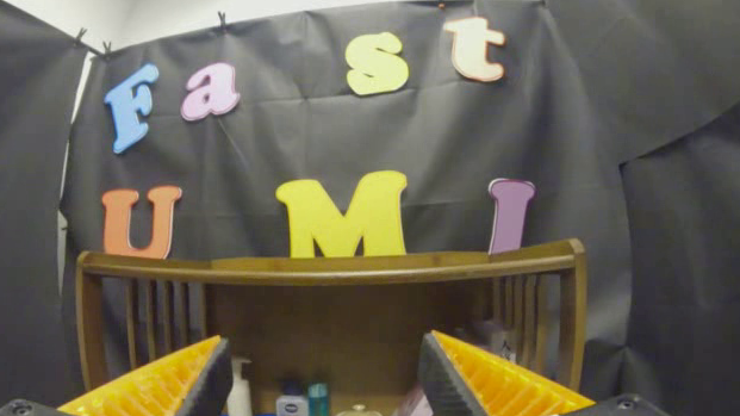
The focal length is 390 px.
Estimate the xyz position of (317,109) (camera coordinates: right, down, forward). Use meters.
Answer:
(-0.145, -0.322, 1.068)

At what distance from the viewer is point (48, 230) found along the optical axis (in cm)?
96.5

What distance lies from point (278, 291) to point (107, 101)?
1.118m

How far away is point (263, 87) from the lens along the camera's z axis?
43.51 inches

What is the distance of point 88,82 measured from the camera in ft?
3.854

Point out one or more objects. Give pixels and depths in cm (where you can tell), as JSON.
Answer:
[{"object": "wooden rail", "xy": [330, 267]}, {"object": "small teal bottle", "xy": [318, 408], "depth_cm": 61.2}, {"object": "white pump bottle", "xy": [240, 396]}]

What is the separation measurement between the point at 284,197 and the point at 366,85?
444 millimetres

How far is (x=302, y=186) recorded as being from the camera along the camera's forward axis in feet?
3.324

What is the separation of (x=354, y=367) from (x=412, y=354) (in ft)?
0.355

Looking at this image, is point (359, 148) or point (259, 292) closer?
point (259, 292)

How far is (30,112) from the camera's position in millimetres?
917

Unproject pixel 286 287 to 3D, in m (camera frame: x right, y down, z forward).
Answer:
(-0.149, 0.168, 0.687)

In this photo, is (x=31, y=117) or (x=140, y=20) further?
(x=140, y=20)

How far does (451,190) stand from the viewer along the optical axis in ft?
3.265

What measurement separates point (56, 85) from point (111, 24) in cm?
117.5

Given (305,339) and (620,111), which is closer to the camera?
(305,339)

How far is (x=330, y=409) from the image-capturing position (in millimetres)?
640

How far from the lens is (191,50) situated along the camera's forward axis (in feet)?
3.940
